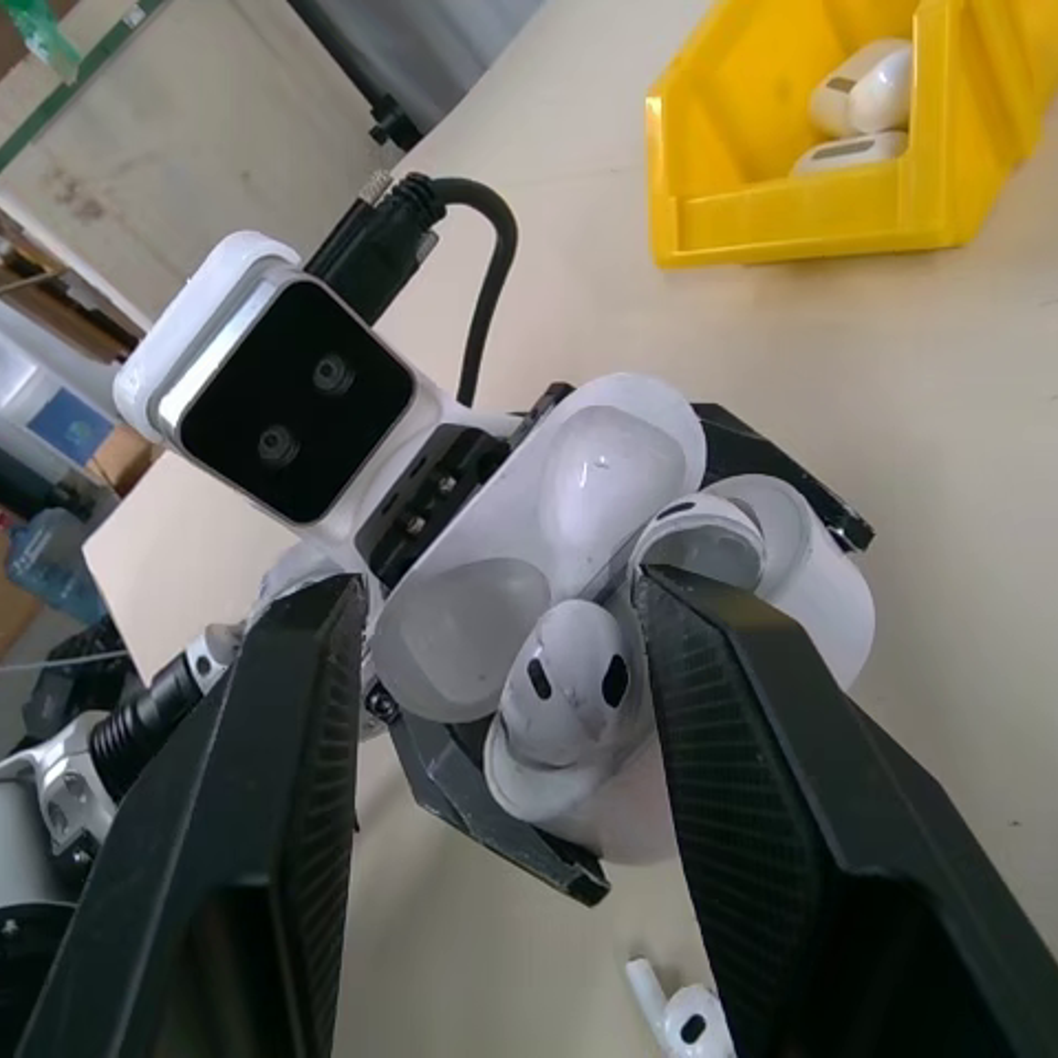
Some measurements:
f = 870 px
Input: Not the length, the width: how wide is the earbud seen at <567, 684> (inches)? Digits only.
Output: 0.6
